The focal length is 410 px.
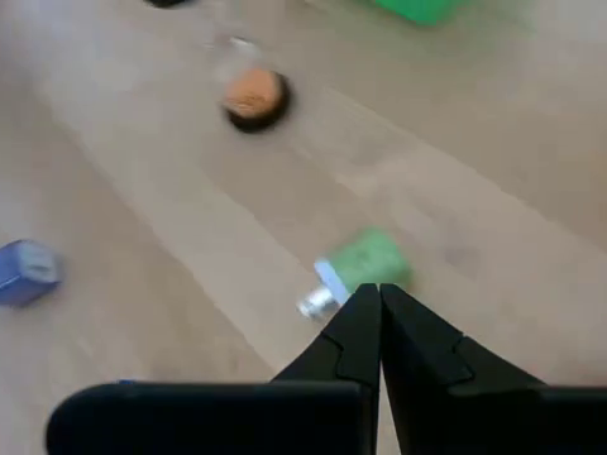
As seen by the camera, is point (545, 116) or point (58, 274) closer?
point (545, 116)

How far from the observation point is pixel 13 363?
25.3 cm

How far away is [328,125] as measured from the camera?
0.247m

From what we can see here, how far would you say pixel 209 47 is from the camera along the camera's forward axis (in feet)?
1.038

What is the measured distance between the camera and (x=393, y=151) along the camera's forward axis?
0.733 ft

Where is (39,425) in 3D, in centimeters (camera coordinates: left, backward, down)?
(14.2, -22.9, 10.7)

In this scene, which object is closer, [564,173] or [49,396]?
[564,173]

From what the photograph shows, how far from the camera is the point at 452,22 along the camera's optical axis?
9.72 inches

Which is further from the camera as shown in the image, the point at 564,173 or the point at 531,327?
the point at 564,173

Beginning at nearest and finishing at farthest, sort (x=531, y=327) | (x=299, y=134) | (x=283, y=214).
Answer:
(x=531, y=327) < (x=283, y=214) < (x=299, y=134)

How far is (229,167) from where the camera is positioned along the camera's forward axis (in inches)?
10.22

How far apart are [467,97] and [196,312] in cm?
19.0

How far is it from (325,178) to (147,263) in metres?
0.118

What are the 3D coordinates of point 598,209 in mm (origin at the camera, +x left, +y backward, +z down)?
(-134, -174, -8)

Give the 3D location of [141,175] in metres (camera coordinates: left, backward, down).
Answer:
(0.108, -0.284, -0.035)

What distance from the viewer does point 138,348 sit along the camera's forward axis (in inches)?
8.98

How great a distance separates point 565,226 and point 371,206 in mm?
93

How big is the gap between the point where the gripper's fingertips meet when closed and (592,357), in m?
0.111

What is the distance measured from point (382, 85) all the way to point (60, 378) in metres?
0.251

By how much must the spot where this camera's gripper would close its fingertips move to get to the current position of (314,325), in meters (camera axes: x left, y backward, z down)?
(0.014, -0.091, 0.028)

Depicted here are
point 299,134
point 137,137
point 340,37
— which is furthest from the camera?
point 137,137

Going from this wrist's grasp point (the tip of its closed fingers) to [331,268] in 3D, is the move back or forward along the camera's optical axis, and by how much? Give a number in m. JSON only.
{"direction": "forward", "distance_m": 0.075}

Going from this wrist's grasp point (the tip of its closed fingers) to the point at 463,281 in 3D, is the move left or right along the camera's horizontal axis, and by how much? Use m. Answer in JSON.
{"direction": "right", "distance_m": 0.054}

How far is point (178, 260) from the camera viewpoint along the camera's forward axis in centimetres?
24.3

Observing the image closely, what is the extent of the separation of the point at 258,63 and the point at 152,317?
0.182m

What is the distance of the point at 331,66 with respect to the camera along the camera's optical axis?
266mm

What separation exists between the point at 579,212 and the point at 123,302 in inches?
9.67
